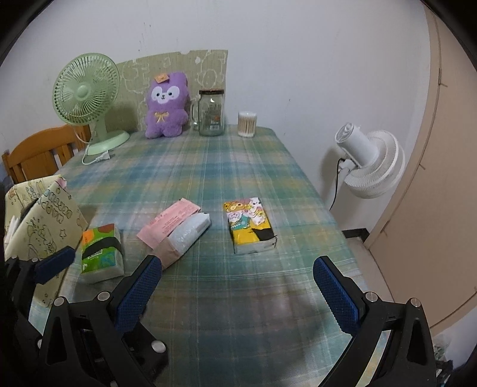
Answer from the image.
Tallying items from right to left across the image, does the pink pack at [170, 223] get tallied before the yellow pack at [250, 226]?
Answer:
No.
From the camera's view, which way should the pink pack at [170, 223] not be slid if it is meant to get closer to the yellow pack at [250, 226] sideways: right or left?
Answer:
Left.
